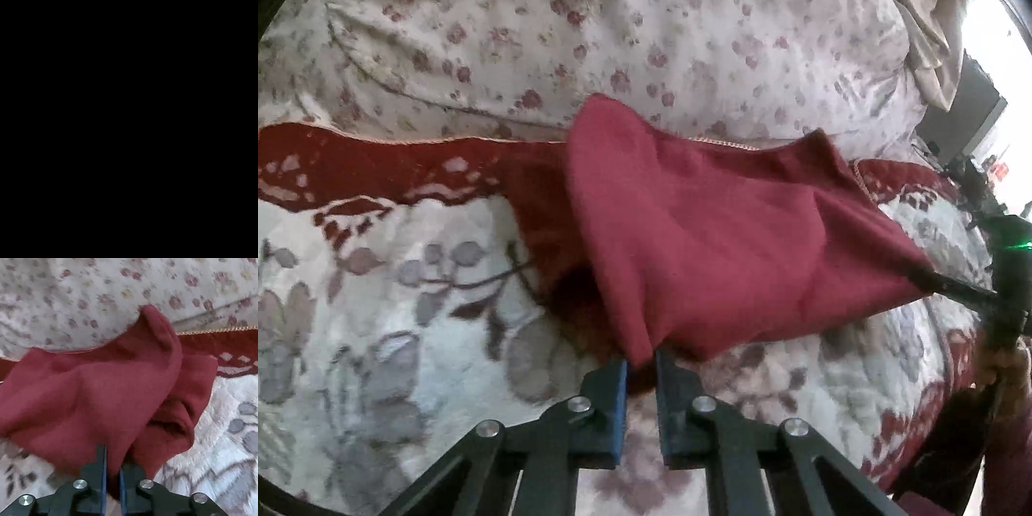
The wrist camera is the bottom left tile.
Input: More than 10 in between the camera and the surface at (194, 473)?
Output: no
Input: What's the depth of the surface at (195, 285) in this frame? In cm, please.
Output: 28.1
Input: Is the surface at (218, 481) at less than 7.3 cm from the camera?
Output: no
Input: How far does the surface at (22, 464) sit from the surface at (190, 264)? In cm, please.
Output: 47.5
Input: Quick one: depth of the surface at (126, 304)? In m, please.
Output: 0.348
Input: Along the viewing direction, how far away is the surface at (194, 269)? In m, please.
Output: 0.271
